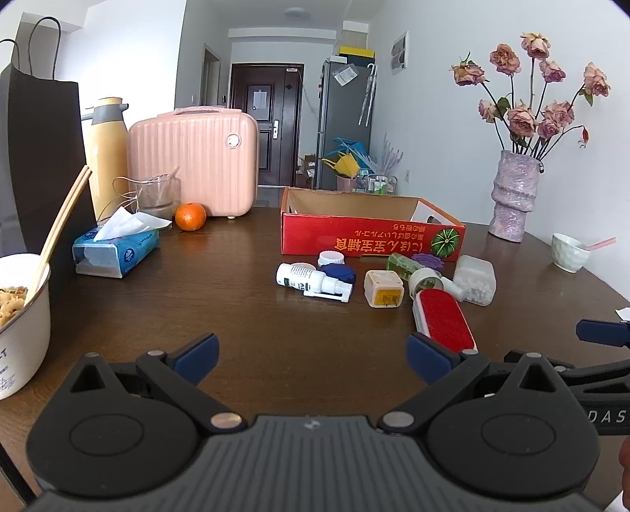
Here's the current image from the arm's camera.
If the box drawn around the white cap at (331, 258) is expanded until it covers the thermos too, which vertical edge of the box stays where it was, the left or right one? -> right
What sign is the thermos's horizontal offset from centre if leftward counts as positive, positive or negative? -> positive
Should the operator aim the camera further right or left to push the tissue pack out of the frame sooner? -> right
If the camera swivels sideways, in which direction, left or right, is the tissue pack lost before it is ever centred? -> right
